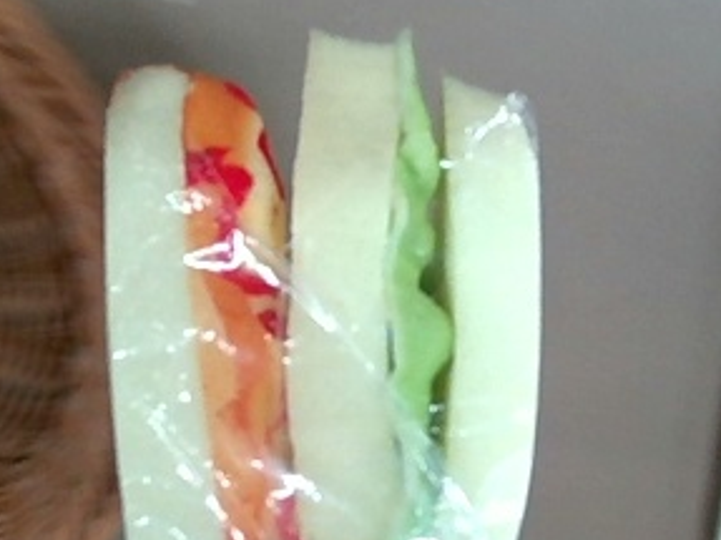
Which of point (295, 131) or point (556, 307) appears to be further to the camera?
point (556, 307)

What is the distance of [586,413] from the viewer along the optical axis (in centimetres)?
39.9

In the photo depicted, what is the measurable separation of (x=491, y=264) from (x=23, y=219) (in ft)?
0.885

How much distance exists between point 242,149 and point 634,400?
1.038 feet

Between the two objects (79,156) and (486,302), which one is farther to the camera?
(79,156)

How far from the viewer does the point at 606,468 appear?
40.7cm

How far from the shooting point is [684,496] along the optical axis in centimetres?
41.3

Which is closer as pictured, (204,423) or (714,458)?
(204,423)

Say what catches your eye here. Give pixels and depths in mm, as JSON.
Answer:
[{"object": "wrapped sandwich", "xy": [322, 443], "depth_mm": 105}]

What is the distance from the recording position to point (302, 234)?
11.1cm

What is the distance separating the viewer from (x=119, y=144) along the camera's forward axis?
0.118m

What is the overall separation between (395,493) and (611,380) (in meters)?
0.306

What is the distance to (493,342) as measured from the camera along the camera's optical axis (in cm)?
11.4

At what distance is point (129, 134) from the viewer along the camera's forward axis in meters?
0.118

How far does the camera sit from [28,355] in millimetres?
367

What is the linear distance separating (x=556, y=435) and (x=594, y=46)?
0.520ft

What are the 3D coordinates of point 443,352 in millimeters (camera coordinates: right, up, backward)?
(10, -10, -112)

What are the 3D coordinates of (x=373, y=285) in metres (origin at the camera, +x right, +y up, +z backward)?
(0.002, -0.002, -0.109)
